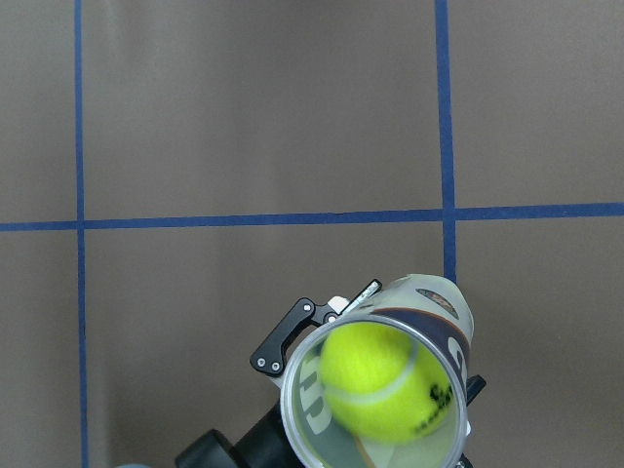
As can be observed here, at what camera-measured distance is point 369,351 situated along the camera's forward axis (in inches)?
8.20

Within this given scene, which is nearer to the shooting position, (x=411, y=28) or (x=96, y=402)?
(x=411, y=28)

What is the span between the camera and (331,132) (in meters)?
0.406

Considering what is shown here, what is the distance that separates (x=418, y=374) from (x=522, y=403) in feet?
0.671

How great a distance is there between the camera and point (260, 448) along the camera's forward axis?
0.798 ft

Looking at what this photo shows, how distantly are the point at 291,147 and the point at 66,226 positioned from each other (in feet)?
0.947

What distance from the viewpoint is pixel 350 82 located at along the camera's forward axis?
0.400m

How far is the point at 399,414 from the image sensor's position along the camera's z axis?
0.202 metres

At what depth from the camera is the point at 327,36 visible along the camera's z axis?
40.7cm

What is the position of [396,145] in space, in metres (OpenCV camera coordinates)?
(0.072, -0.074, 0.386)

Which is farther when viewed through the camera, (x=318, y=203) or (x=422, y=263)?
(x=318, y=203)

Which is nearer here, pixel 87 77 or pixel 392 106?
pixel 392 106

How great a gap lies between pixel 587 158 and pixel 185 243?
0.365 meters

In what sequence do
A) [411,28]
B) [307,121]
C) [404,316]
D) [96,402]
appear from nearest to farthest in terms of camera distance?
1. [404,316]
2. [411,28]
3. [307,121]
4. [96,402]

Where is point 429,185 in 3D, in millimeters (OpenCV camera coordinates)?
(98, -39, 377)

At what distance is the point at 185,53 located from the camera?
1.507ft

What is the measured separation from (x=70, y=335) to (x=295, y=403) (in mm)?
411

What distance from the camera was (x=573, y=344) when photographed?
34.0 centimetres

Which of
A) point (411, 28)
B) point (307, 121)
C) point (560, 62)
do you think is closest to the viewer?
point (560, 62)

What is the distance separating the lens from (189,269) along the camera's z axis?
1.507 feet

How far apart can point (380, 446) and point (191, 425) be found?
1.023 ft

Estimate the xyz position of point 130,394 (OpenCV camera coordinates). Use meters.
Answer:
(-0.197, 0.175, 0.486)

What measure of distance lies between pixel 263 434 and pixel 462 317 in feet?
0.422
